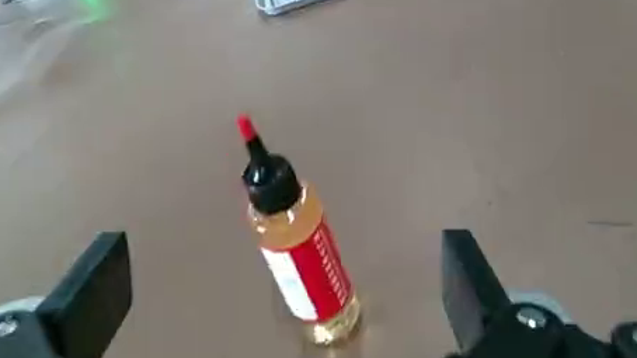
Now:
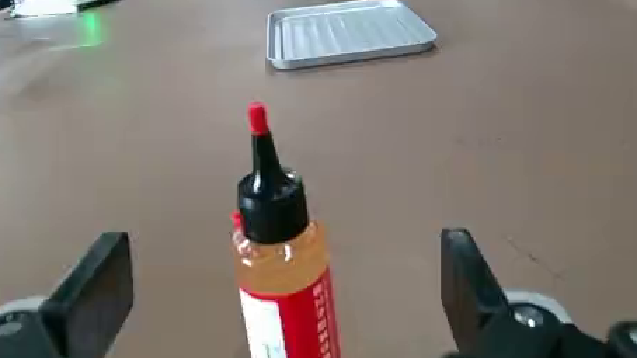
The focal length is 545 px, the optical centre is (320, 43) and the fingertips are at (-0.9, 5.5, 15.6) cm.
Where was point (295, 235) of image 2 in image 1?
[293, 202]
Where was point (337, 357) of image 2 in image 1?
[343, 276]
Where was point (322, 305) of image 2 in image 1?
[322, 246]
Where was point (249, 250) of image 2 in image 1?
[261, 220]
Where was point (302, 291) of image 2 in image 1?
[305, 241]
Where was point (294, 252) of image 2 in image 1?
[295, 215]
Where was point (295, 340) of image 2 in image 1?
[307, 274]
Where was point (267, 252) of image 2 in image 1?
[275, 218]
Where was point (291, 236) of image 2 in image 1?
[290, 203]
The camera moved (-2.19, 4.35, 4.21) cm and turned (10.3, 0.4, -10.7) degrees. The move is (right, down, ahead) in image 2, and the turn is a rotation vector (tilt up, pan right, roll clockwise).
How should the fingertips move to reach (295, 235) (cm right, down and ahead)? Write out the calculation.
In image 1: (293, 202)
Lens distortion: small
With the camera's turn undone = (293, 202) rotated by (-10.3, -0.4, 10.7) degrees = (246, 306)
Shift in y = 306 - 235 = 71 px
Pixels from centre = 306 - 43 = 263 px
Depth = (focal length * move down - pixels from centre * move ahead) / shift = (545 * 4.35 - 263 * 4.21) / 71 = (2370.75 - 1107.23) / 71 = 1263.52 / 71 = 17.8 cm
Right of the camera = (x - centre x) * depth / focal length = (295 - 320) * 17.8 / 545 = -0.8 cm
Down from the camera = (y - centre y) * depth / focal length = (235 - 43) * 17.8 / 545 = 6.3 cm
From the fingertips = (right, down, depth) - fingertips = (-0.8, 6.3, 17.8) - (-0.9, 5.5, 15.6) = (0.1, 0.8, 2.2) cm
Between the fingers? no
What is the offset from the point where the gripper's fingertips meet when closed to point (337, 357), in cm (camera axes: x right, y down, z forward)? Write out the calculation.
In image 1: (343, 276)
Lens distortion: small
With the camera's turn undone = (343, 276) rotated by (-10.3, -0.4, 10.7) degrees = (283, 402)
Shift in x = 283 - 337 = -54 px
Pixels from centre = 283 - 320 = -37 px
Depth = (focal length * move right - pixels from centre * move ahead) / shift = (545 * (-2.19) - (-37) * 4.21) / (-54) = (-1193.55 - (-155.77)) / (-54) = -1037.78 / (-54) = 19.2 cm
Right of the camera = (x - centre x) * depth / focal length = (337 - 320) * 19.2 / 545 = 0.6 cm
Down from the camera = (y - centre y) * depth / focal length = (357 - 43) * 19.2 / 545 = 11.1 cm
From the fingertips = (right, down, depth) - fingertips = (0.6, 11.1, 19.2) - (-0.9, 5.5, 15.6) = (1.5, 5.6, 3.6) cm
Between the fingers? no
